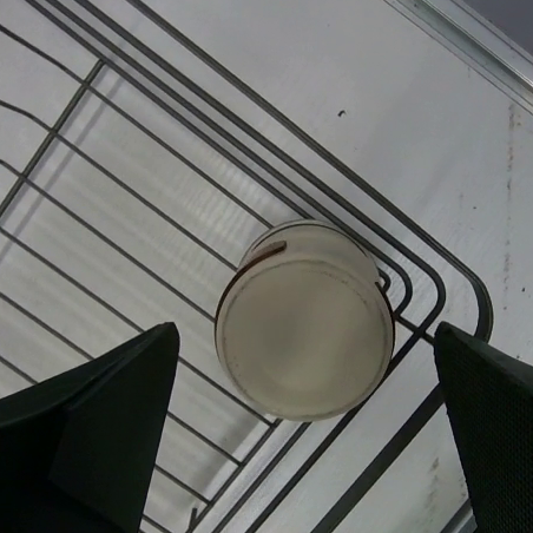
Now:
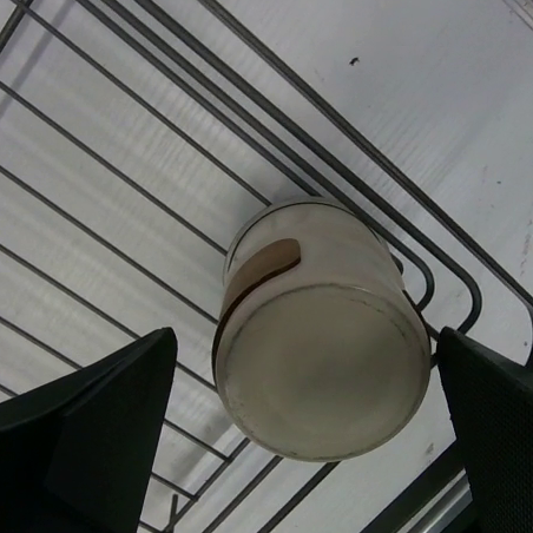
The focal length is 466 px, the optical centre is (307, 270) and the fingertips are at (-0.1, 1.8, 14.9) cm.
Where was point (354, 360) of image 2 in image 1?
[327, 325]
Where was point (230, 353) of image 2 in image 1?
[226, 320]
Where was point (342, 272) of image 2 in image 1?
[314, 253]
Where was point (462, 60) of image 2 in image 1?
[432, 108]
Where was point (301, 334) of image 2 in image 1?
[282, 303]
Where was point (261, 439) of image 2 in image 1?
[253, 397]
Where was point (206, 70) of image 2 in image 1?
[224, 123]
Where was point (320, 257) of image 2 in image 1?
[299, 246]
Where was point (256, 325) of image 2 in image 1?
[246, 295]
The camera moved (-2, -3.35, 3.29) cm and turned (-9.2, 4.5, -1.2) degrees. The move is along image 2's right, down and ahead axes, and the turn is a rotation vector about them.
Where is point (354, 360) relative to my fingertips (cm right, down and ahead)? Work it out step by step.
Same point in image 1: (327, 325)
Lens distortion: small
Without the rotation = (327, 325) rotated by (9.2, -4.5, 1.2) degrees = (290, 250)
Parallax in y = 250 - 360 = -110 px
Pixels from centre = 250 - 270 = -20 px
Depth = (focal length * move down - pixels from centre * move ahead) / parallax = (466 * (-3.35) - (-20) * 3.29) / (-110) = (-1561.1 - (-65.8)) / (-110) = -1495.3 / (-110) = 13.6 cm
Right of the camera = (x - centre x) * depth / focal length = (354 - 307) * 13.6 / 466 = 1.4 cm
Down from the camera = (y - centre y) * depth / focal length = (360 - 270) * 13.6 / 466 = 2.6 cm
From the fingertips = (right, down, depth) - fingertips = (1.4, 2.6, 13.6) - (-0.1, 1.8, 14.9) = (1.5, 0.8, -1.3) cm
Between the fingers? yes
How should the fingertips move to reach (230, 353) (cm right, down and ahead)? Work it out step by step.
Same point in image 1: (226, 320)
Lens distortion: small
Without the rotation = (226, 320) rotated by (9.2, -4.5, 1.2) degrees = (188, 243)
Parallax in y = 243 - 353 = -110 px
Pixels from centre = 243 - 270 = -27 px
Depth = (focal length * move down - pixels from centre * move ahead) / parallax = (466 * (-3.35) - (-27) * 3.29) / (-110) = (-1561.1 - (-88.83)) / (-110) = -1472.27 / (-110) = 13.4 cm
Right of the camera = (x - centre x) * depth / focal length = (230 - 307) * 13.4 / 466 = -2.2 cm
Down from the camera = (y - centre y) * depth / focal length = (353 - 270) * 13.4 / 466 = 2.4 cm
From the fingertips = (right, down, depth) - fingertips = (-2.2, 2.4, 13.4) - (-0.1, 1.8, 14.9) = (-2.1, 0.6, -1.5) cm
Between the fingers? maybe
